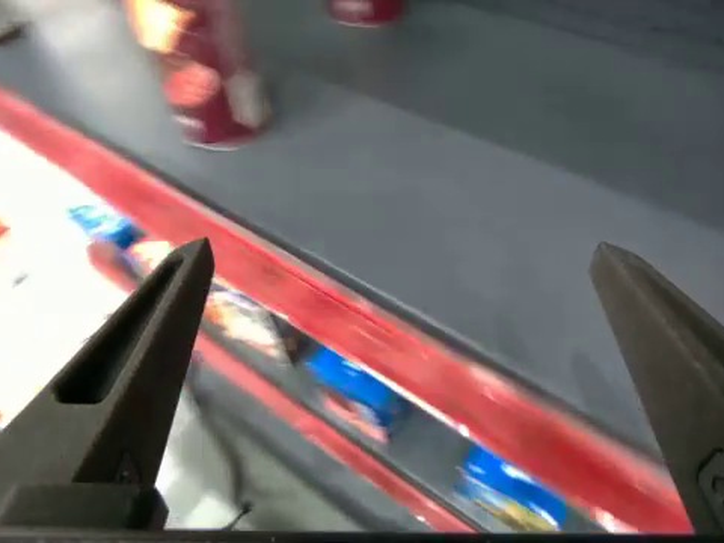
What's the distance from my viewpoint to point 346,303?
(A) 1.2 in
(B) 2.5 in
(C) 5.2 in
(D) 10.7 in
D
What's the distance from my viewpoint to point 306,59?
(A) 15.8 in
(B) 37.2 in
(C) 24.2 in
A
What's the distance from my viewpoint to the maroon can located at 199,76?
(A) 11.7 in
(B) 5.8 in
A
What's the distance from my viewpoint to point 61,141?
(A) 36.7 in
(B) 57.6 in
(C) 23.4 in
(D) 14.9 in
D
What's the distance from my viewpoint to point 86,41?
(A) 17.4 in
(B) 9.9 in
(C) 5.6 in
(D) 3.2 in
A
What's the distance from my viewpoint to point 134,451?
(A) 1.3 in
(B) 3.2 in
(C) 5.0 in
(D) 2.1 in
B
